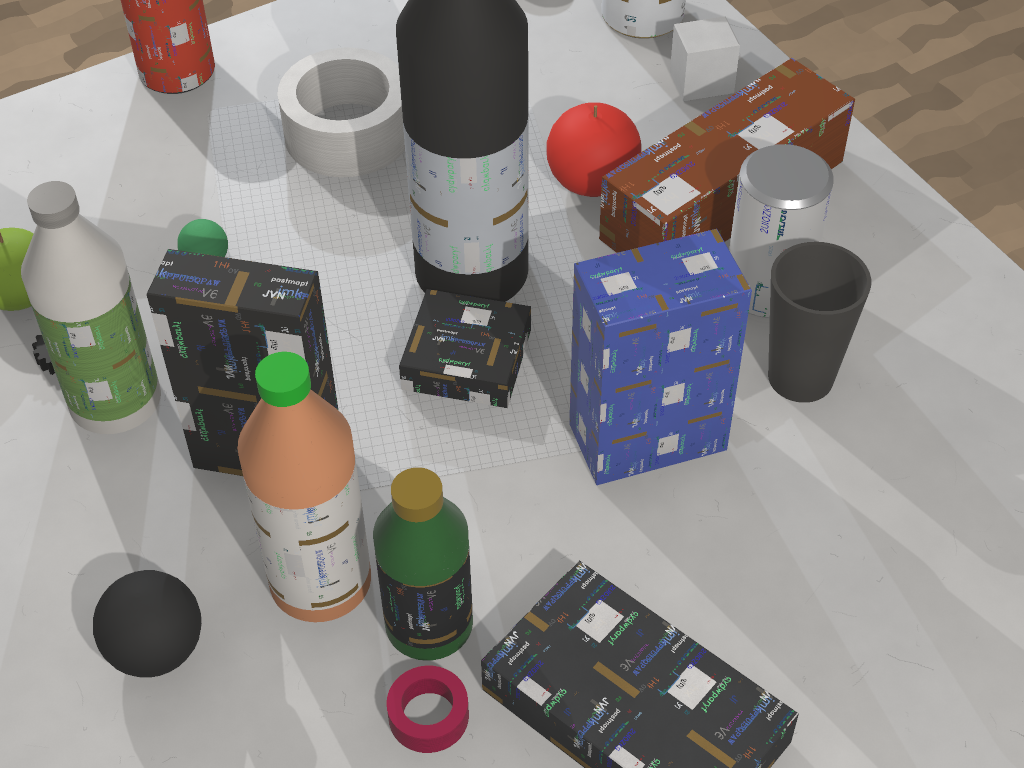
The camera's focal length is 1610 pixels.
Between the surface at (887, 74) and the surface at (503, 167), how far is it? 162.2 cm
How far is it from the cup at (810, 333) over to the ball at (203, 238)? 46.2 cm
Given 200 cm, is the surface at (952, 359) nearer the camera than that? yes
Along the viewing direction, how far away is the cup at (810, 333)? 109.4 cm
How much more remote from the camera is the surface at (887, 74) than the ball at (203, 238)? 136.1 cm
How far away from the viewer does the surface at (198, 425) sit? 108.8 cm
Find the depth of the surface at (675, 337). 101.9 cm
